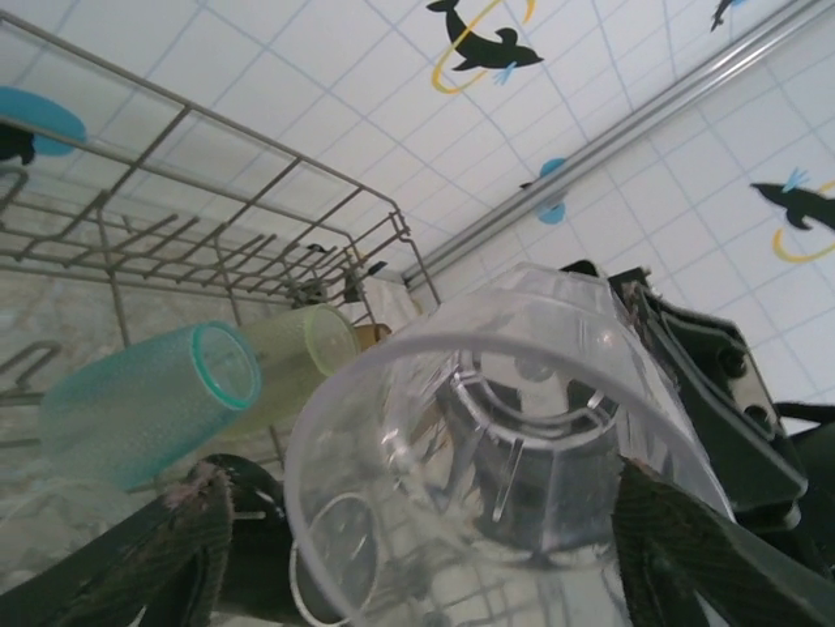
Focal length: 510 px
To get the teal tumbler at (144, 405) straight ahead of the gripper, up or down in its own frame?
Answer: down
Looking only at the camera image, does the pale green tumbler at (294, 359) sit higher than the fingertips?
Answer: yes
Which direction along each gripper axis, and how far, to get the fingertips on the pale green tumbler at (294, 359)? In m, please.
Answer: 0.081 to the left, 0.105 down, 0.211 forward
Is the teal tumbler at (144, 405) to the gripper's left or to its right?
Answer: left
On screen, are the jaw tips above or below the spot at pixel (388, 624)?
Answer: above
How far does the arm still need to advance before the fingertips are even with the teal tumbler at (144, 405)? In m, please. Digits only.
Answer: 0.142
